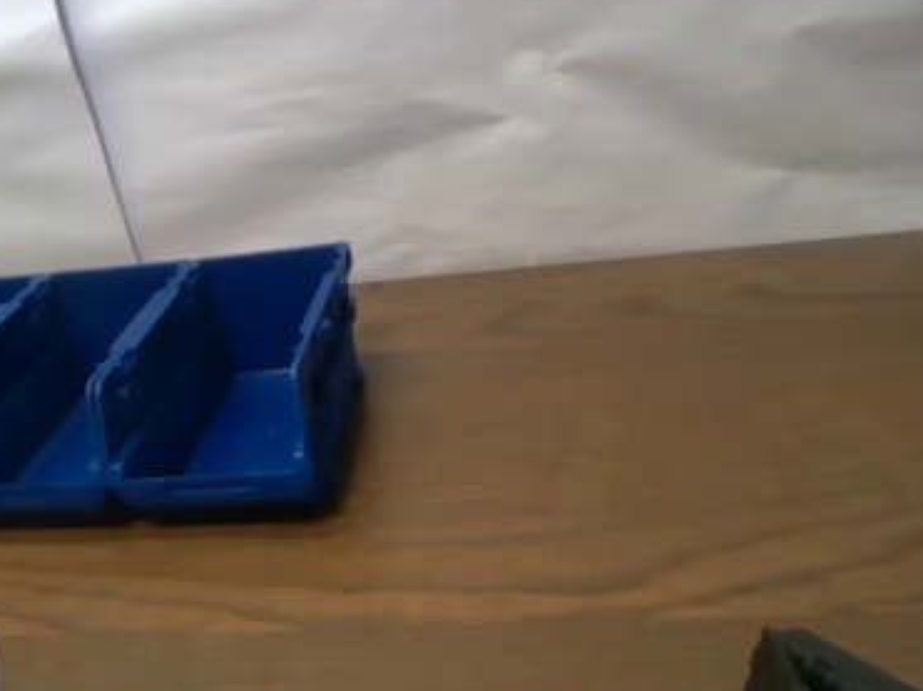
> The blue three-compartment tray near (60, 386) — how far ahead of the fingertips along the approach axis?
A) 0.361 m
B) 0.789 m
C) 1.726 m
A
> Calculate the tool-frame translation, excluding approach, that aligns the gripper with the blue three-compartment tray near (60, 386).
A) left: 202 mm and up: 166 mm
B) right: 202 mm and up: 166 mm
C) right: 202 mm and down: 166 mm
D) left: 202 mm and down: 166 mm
D
